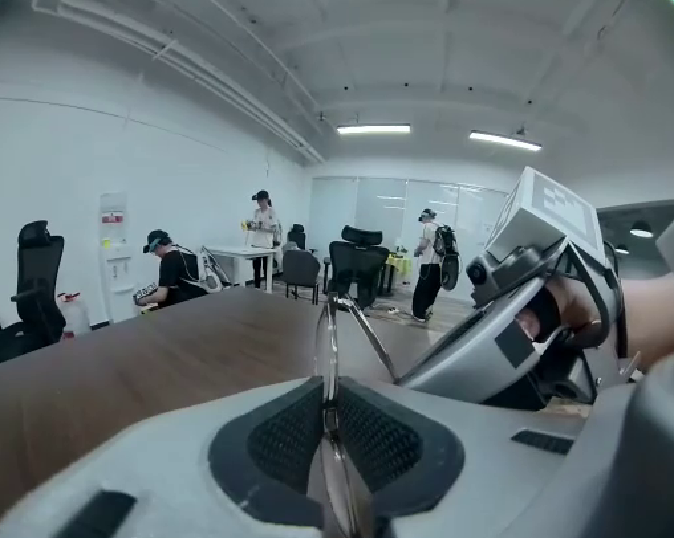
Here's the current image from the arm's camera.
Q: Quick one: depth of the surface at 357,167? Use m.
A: 4.20 m
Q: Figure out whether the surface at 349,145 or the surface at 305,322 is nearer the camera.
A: The surface at 305,322
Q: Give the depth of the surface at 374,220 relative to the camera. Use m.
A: 4.22 m
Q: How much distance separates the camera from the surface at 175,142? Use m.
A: 1.70 m
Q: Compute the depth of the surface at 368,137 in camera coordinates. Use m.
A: 4.02 m
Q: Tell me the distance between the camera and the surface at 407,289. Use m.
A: 4.09 m
